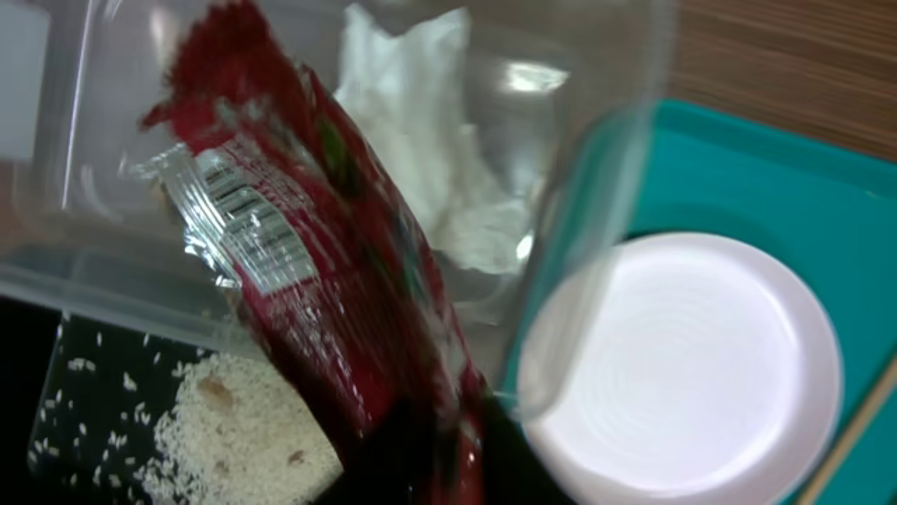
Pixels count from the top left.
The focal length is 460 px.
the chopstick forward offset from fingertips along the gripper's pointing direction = 148 millimetres
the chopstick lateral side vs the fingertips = right
